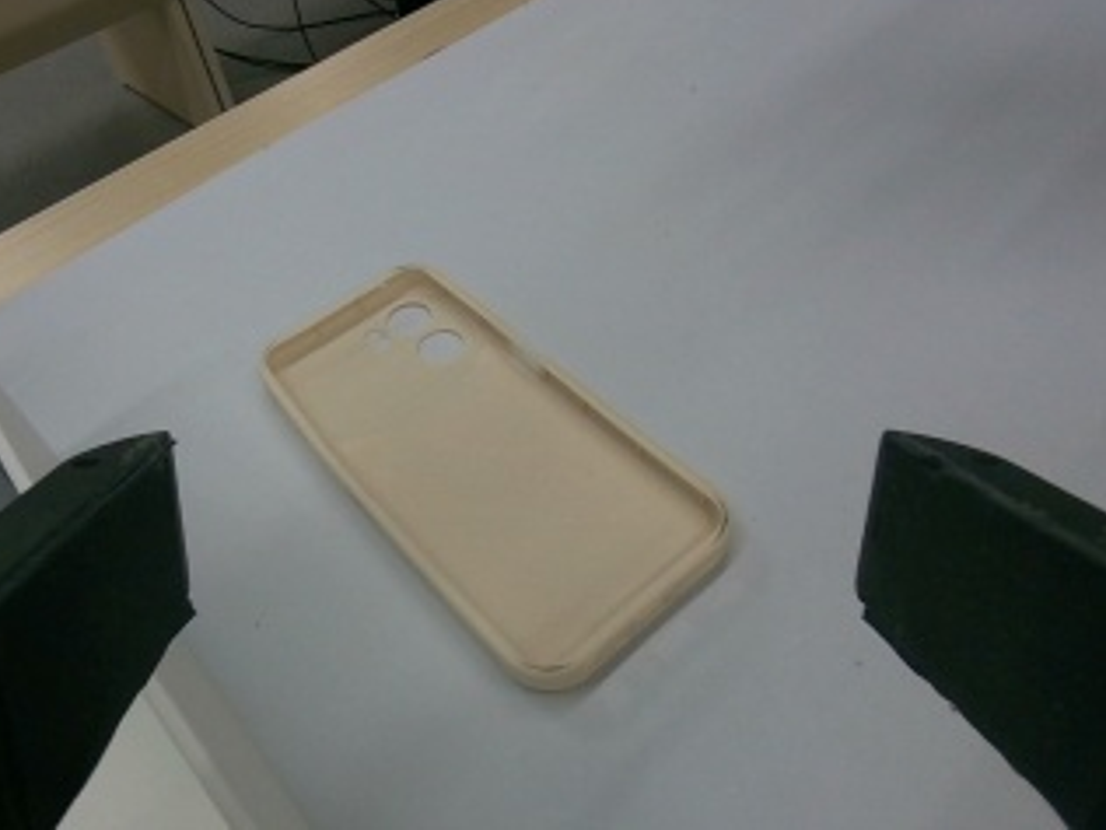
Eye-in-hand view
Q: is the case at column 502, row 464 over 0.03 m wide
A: Yes
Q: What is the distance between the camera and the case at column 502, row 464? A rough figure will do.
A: 25 cm
